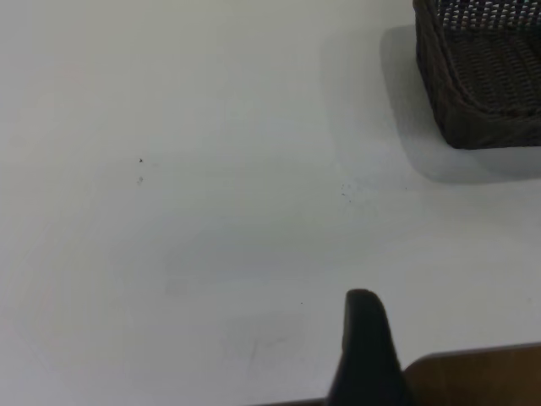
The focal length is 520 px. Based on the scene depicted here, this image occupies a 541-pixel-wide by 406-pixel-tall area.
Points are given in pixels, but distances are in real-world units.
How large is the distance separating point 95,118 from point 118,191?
89 mm

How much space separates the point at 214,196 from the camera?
47.6 cm

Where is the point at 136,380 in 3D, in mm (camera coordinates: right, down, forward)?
(-107, 131, 401)

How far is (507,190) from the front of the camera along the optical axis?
485mm

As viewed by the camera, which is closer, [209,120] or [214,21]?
[209,120]

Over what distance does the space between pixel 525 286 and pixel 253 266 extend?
0.758ft

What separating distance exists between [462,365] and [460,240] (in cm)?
10.9

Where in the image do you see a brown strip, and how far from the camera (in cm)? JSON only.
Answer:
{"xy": [473, 375], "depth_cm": 40.9}

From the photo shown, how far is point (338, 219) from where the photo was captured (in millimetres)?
468

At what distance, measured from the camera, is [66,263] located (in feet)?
1.457

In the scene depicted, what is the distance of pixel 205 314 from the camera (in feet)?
1.395

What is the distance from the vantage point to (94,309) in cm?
42.6

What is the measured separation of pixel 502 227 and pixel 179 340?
0.298 metres

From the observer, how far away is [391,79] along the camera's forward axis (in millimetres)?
546

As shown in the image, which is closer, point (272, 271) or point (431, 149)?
point (272, 271)

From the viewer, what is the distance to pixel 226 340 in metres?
0.416

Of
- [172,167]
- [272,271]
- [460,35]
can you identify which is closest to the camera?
[272,271]

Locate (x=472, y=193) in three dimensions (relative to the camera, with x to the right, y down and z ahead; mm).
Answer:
(182, -15, 483)
